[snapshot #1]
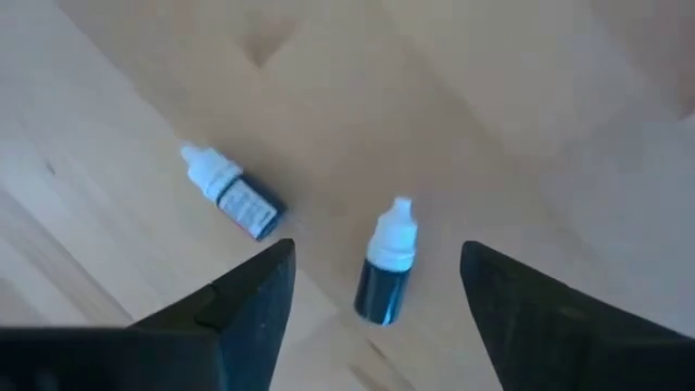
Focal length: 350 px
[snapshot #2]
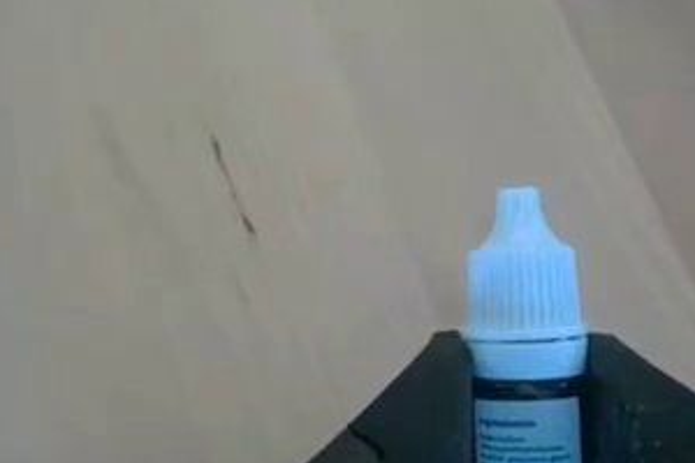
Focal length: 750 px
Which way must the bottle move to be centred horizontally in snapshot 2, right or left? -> Left.
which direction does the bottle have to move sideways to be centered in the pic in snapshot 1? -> Right.
